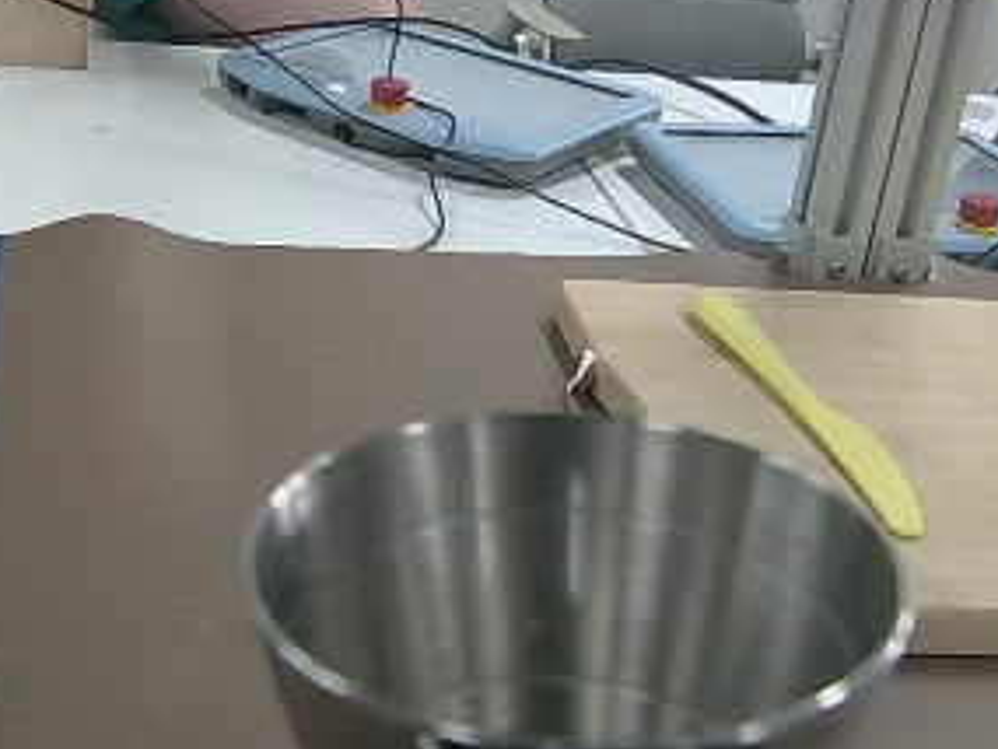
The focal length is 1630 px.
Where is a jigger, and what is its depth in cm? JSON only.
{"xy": [576, 645], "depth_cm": 14.9}
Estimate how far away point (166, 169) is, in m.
1.113
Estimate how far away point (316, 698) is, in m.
0.112
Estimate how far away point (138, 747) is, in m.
0.418
